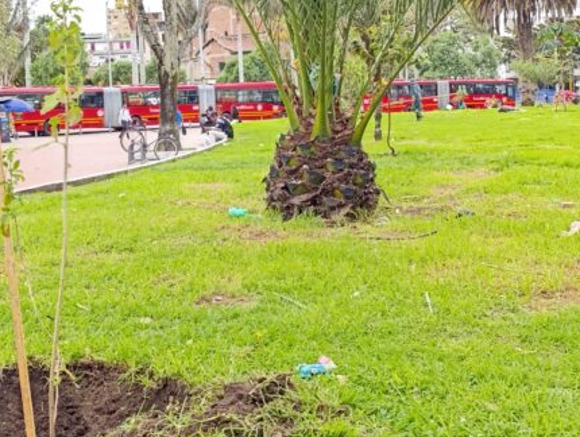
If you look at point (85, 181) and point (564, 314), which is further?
point (85, 181)

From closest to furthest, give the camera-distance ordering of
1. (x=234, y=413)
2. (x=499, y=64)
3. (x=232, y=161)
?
(x=234, y=413) < (x=232, y=161) < (x=499, y=64)

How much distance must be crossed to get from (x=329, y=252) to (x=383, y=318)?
1661mm

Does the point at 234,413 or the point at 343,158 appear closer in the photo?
the point at 234,413

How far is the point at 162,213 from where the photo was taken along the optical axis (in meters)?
8.34

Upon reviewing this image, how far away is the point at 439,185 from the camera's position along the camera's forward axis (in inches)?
406

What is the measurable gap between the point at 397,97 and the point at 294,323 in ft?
121

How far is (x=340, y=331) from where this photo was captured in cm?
437

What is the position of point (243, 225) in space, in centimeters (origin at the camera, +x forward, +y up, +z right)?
(761, -6, -42)

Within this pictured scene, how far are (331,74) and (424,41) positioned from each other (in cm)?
91

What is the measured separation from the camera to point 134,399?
11.3 feet

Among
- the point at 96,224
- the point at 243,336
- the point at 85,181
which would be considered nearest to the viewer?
the point at 243,336

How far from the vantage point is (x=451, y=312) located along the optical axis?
471 centimetres

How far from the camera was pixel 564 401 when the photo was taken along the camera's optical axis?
3.49 metres

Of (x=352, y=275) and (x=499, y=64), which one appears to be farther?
(x=499, y=64)

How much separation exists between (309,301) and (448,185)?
5.73 meters

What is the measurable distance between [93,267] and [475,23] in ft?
23.8

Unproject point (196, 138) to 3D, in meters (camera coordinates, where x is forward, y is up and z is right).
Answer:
(24.73, 2.37, -2.78)

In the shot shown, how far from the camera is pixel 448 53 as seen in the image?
60930 millimetres

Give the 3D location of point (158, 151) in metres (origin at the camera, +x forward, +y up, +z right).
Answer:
(17.82, 1.42, -2.81)

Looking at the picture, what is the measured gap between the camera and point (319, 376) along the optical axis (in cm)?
369

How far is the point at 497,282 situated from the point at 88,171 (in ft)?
33.9

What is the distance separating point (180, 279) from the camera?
552cm
